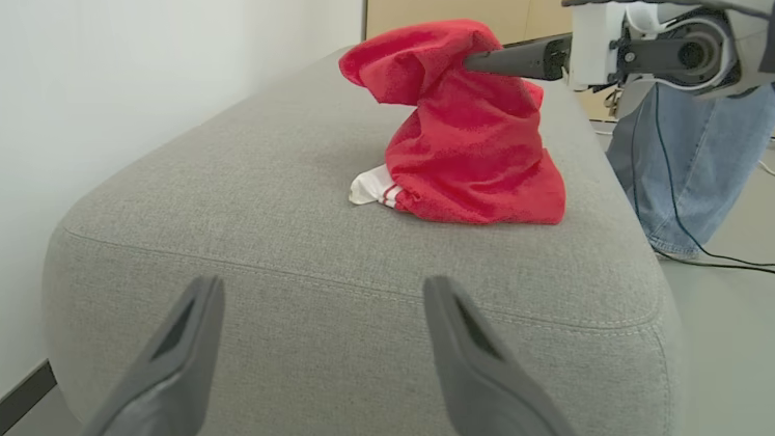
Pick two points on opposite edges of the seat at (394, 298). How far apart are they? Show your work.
Physical span ~ 54.8 cm
Opposite edges: (51, 238), (680, 349)
Span in pixels = sqrt((680 - 51)**2 + (349 - 238)**2) = 639 px
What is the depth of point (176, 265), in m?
0.431
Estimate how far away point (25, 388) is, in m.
0.728
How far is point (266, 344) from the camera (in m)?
0.413
